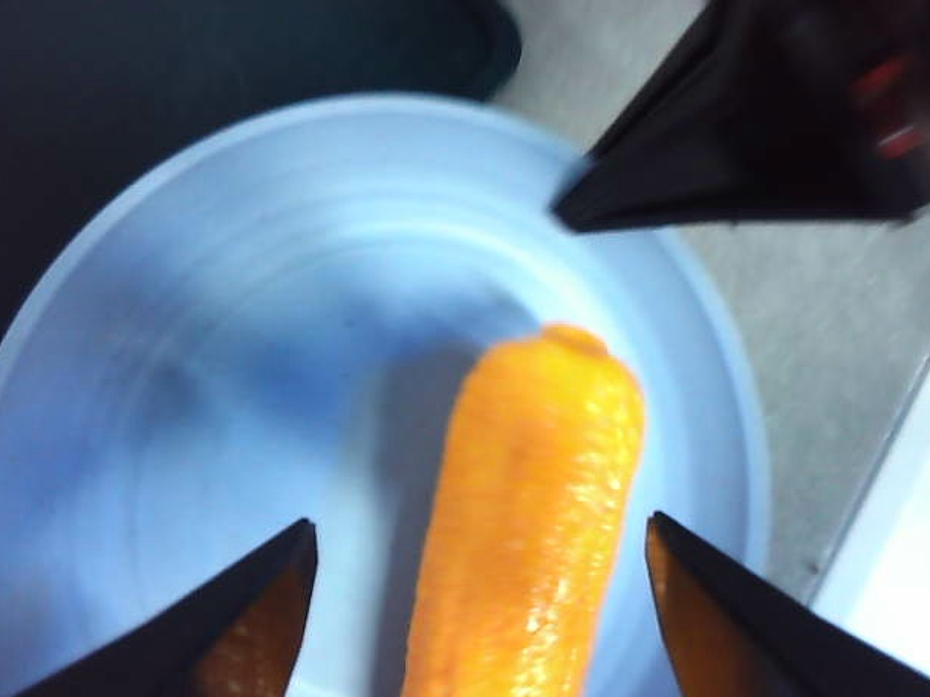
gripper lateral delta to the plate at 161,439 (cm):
left 9.5
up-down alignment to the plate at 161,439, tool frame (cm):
down 2.0
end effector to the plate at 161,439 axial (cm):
7.9
